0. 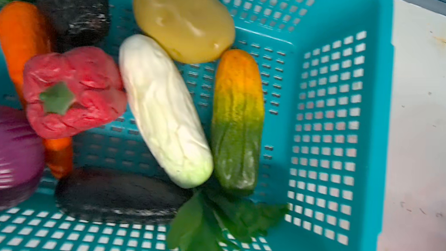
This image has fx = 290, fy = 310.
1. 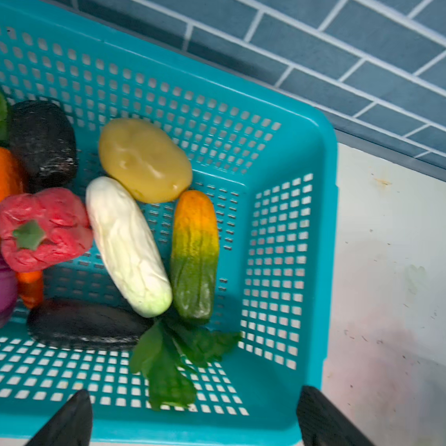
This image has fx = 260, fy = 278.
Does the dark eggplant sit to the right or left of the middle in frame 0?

left

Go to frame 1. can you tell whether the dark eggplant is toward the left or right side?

left

